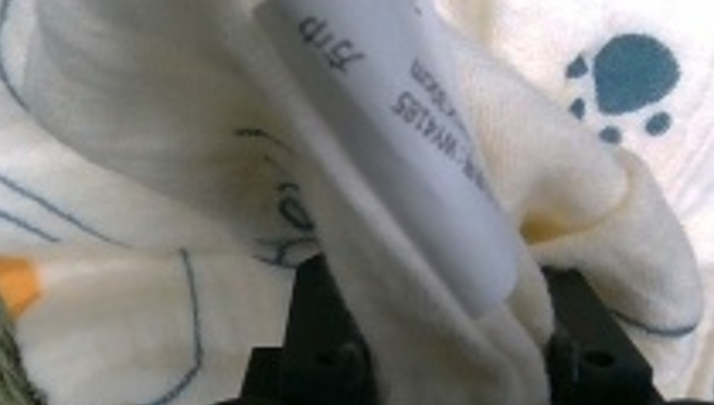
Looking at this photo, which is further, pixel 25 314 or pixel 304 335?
pixel 25 314

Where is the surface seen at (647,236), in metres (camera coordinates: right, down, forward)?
(0.035, 0.004, 0.088)

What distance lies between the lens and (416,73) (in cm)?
7.4

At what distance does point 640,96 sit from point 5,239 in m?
0.086

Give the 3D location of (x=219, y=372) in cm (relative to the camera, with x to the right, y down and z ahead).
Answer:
(-1.9, 2.3, 10.0)

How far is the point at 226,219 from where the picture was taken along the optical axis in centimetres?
9.7

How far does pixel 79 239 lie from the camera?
0.101 m

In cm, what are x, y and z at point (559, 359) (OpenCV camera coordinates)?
(2.2, 1.7, 7.8)

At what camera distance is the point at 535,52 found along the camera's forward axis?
9.5 centimetres

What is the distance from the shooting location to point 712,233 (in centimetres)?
10.2

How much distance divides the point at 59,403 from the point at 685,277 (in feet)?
0.279

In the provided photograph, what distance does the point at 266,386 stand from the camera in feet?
0.270

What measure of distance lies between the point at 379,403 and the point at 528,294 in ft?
0.067

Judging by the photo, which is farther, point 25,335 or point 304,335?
point 25,335

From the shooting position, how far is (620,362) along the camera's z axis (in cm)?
7.5

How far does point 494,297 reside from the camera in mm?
76

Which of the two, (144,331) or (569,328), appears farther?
(144,331)

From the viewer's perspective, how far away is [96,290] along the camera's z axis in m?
0.103

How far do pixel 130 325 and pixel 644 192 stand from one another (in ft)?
0.229

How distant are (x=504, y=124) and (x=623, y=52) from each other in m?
0.021

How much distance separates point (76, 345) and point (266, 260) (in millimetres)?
29
